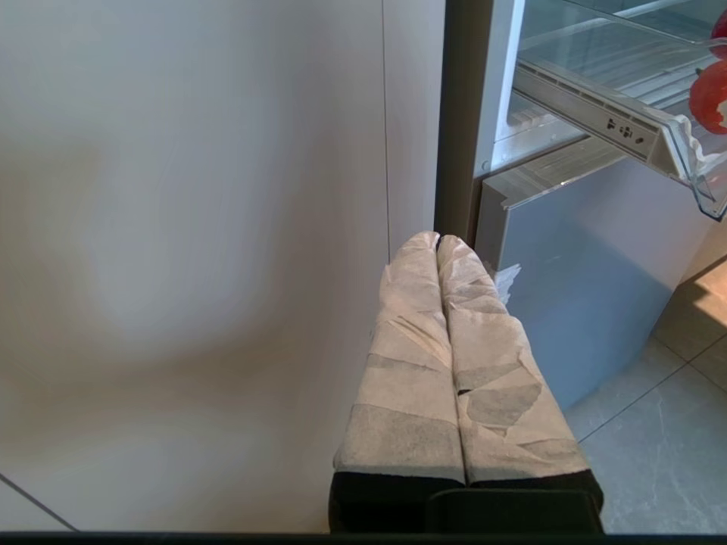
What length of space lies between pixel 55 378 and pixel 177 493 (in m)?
0.300

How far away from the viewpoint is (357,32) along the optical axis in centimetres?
42.1

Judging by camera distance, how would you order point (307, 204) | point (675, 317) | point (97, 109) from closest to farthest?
point (97, 109)
point (307, 204)
point (675, 317)

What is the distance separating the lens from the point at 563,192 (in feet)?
1.902

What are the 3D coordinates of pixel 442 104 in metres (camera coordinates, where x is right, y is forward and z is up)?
(0.088, 0.557, 0.190)

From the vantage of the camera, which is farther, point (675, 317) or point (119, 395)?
point (675, 317)

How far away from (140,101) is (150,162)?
4.9 cm

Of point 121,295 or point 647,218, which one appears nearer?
point 121,295

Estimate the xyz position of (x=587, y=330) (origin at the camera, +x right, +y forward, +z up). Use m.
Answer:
(0.420, 0.914, -0.108)

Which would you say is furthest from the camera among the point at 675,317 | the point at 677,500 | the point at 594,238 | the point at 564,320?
the point at 675,317

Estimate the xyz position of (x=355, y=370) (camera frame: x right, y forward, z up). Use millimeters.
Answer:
(-13, 720, -141)

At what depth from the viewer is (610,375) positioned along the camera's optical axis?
48.34 inches

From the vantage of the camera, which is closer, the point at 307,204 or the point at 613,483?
the point at 307,204

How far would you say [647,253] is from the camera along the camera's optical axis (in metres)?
0.848

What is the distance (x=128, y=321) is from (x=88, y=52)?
9.44 inches

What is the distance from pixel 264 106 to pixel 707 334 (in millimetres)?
1443

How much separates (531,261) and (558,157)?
0.441 ft

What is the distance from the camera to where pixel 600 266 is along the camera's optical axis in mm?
767

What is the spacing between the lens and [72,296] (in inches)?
16.96

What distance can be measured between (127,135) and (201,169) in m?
0.061

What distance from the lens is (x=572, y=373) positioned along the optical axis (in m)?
1.036

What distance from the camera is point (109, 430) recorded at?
54.8cm

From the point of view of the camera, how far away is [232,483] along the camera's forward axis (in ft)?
2.452
